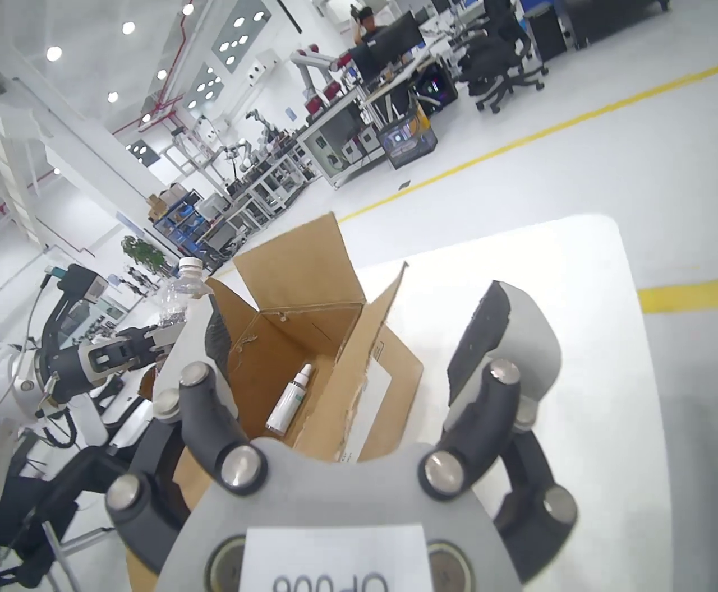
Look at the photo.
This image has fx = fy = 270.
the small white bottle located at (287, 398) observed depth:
0.52 metres
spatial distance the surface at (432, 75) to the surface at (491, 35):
1.47 metres
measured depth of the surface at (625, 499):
0.20 metres
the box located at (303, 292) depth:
0.42 metres
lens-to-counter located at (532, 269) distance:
0.41 metres
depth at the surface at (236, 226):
5.61 metres
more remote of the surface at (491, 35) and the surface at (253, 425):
the surface at (491, 35)
